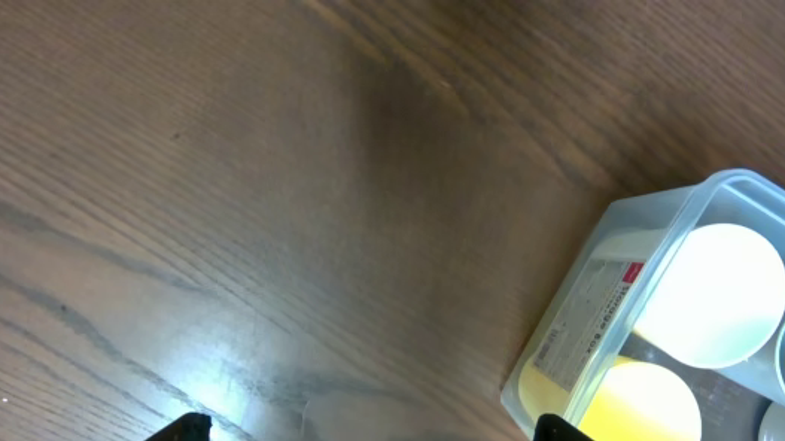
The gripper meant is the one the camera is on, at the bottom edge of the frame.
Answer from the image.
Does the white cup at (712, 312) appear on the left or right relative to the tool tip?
Right.
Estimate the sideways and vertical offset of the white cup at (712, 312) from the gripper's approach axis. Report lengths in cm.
Right 18.1 centimetres, down 5.7 centimetres.
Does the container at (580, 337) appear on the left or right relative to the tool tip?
Right.
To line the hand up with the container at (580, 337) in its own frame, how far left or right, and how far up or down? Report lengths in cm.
Right 12.0 centimetres, down 8.0 centimetres.
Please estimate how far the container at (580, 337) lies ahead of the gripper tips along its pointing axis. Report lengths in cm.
Around 15.3 centimetres.
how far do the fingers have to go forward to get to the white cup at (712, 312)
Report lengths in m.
Around 0.143 metres.
